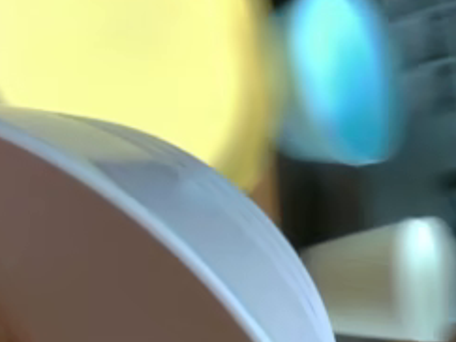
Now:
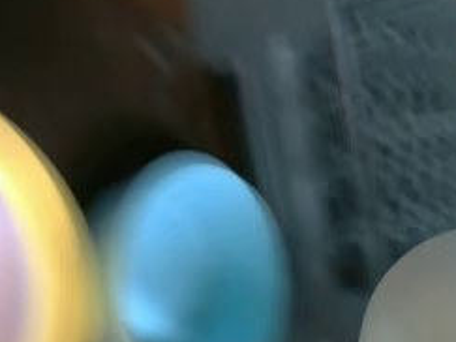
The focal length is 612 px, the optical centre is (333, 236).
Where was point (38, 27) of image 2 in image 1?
out of view
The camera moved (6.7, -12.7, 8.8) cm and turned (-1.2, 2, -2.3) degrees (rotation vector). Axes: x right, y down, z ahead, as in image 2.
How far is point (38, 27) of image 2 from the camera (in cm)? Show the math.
In image 1: out of view, so can't triangulate
Depth by eye ≈ 29.0 cm
